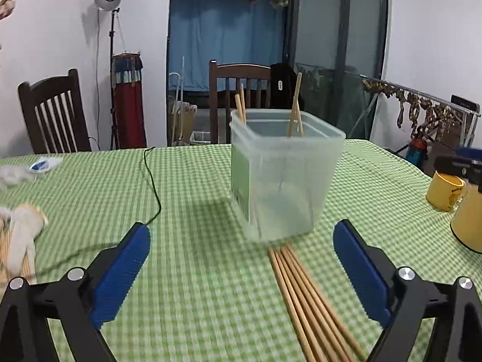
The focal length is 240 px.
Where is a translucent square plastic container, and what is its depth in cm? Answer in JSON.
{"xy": [281, 177], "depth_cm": 31.7}
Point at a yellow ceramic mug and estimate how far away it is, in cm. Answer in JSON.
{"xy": [440, 188], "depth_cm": 44.4}
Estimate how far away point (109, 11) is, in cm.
127.4
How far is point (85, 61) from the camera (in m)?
1.315
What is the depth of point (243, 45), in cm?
298.0
